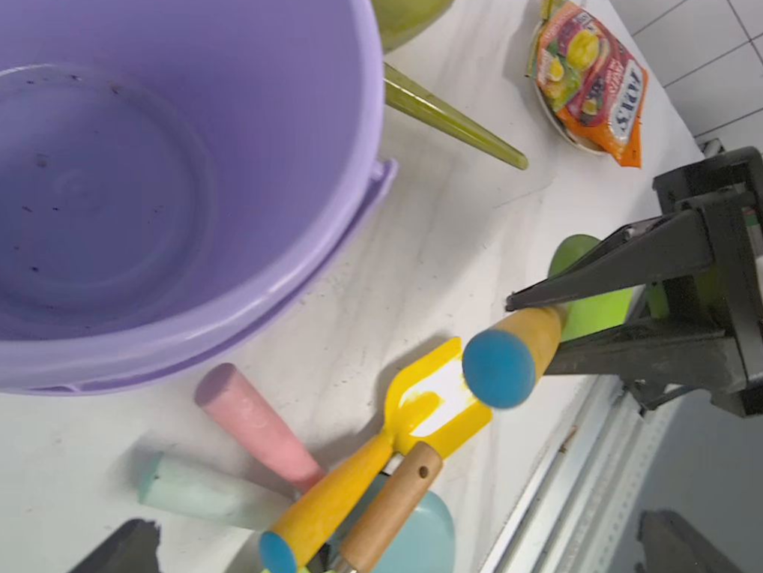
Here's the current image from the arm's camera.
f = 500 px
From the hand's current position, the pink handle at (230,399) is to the left.
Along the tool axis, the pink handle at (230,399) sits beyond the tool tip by 132mm.
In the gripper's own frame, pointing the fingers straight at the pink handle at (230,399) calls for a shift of 76mm left and 89mm down.
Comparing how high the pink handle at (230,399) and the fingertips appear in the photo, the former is higher.
